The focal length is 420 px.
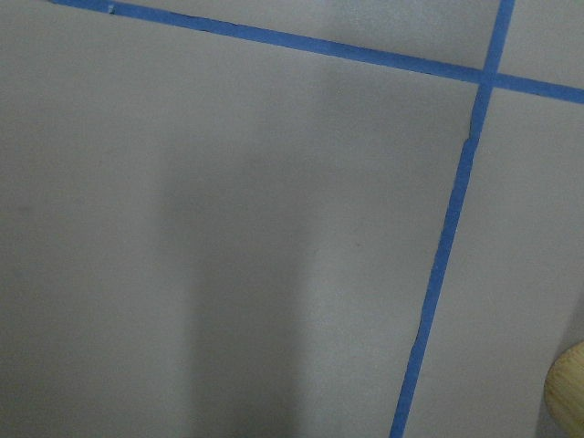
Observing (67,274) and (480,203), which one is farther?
(67,274)

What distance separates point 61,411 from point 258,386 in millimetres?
169

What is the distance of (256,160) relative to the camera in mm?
321

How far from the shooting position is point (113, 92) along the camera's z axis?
327 millimetres

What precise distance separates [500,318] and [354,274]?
0.112 metres

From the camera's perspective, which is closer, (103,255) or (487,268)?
(487,268)

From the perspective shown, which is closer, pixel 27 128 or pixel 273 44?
pixel 273 44

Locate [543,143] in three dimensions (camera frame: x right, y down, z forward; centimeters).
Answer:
(17.9, -5.3, 30.2)

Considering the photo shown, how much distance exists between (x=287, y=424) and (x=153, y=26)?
0.326 m

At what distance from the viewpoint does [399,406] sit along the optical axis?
1.070 feet

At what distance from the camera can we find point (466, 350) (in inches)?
12.52

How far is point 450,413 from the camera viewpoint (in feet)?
1.059

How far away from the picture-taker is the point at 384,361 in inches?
12.76

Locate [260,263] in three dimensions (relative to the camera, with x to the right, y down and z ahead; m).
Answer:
(-0.025, 0.035, 0.327)

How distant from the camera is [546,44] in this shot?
0.972 feet

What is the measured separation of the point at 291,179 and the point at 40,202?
0.204 m

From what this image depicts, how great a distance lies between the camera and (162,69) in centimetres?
32.2

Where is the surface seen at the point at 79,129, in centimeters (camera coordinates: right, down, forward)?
(-16.8, -7.0, 33.2)

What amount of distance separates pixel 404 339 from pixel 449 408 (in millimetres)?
63

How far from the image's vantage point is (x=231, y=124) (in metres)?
0.320

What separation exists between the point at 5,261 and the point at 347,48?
0.321 m
